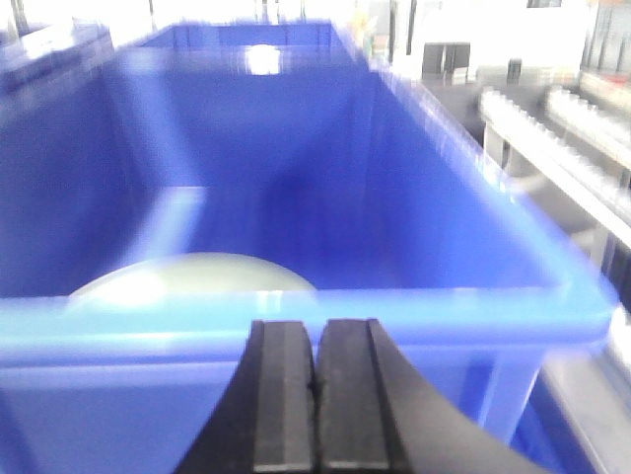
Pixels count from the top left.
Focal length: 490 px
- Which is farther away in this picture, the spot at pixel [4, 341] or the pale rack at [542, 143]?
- the pale rack at [542, 143]
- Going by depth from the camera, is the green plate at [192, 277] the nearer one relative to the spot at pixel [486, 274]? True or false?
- false
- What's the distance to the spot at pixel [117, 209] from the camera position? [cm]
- 57.2 centimetres
